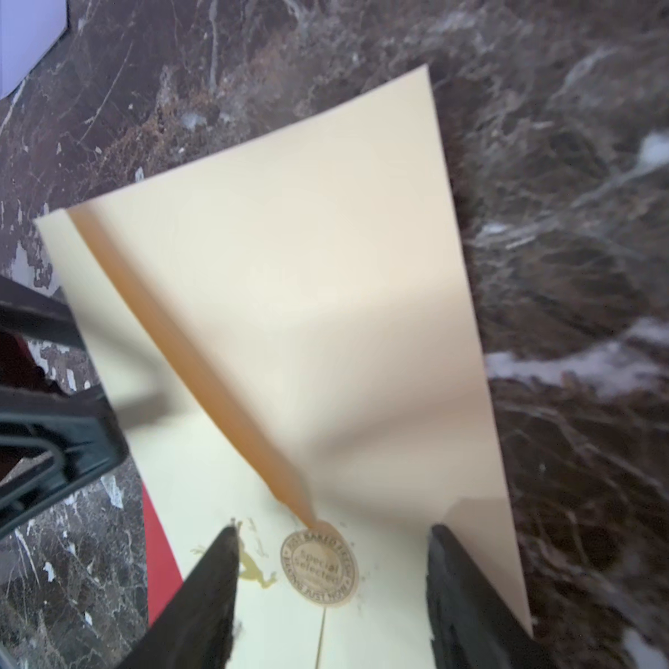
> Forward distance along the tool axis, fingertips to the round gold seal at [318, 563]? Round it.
1cm more.
